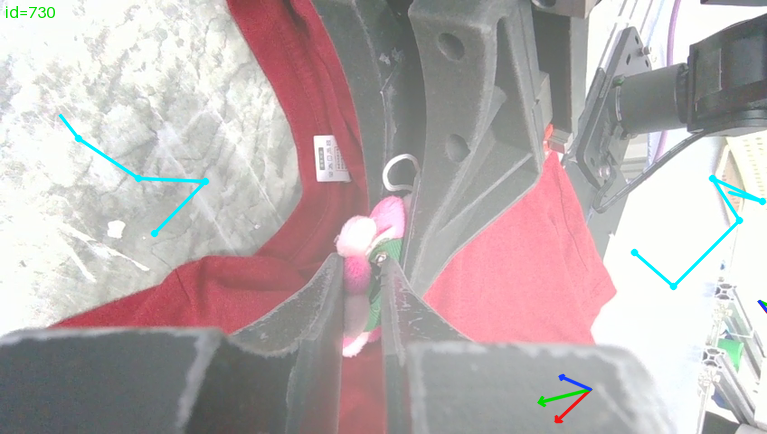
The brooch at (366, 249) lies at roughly 5.4 inches from the camera.
